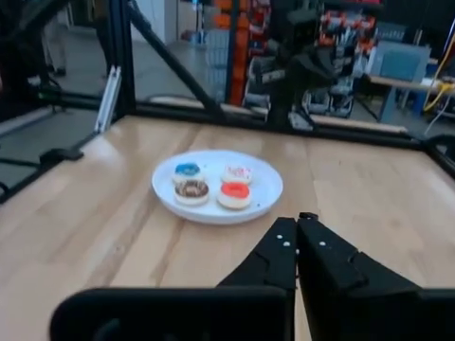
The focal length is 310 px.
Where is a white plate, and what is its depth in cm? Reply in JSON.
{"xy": [209, 213], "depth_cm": 38.8}
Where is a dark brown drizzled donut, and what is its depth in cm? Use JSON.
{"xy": [191, 188], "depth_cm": 43.6}
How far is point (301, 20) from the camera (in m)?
0.478
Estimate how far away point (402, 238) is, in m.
0.425
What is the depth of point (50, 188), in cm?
42.4
